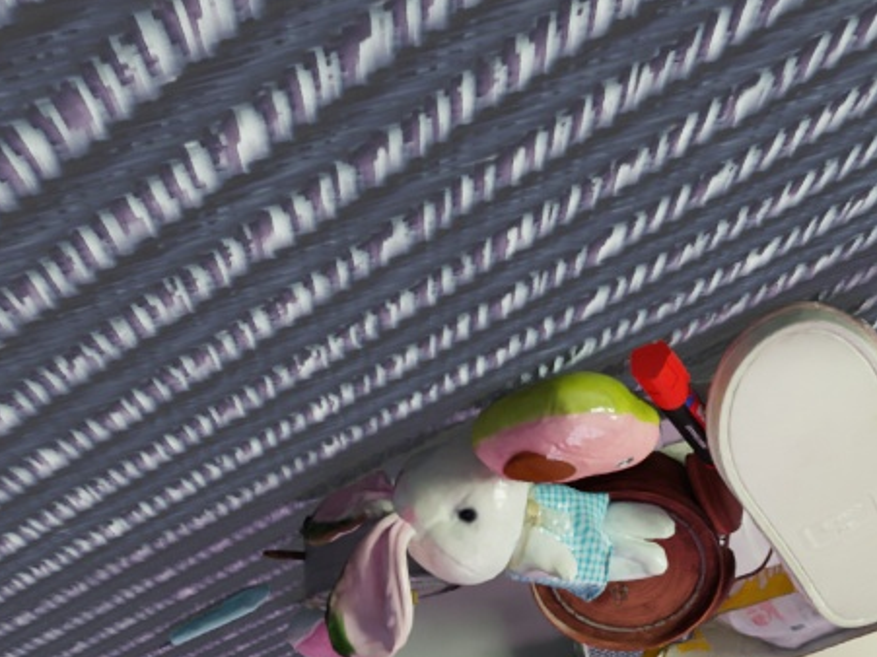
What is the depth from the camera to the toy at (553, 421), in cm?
91.8
